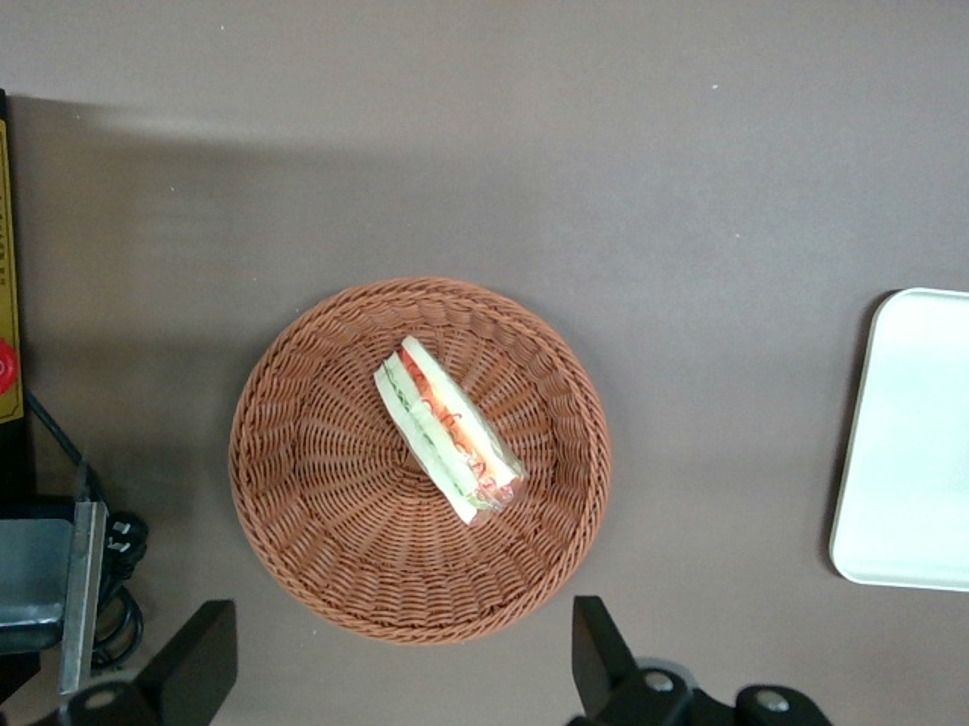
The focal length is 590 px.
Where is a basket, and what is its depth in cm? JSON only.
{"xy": [318, 516], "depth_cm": 50.1}
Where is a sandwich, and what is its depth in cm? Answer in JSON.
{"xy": [448, 430], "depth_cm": 39.8}
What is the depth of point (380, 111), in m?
0.465
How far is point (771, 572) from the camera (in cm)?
52.7
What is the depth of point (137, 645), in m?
0.505
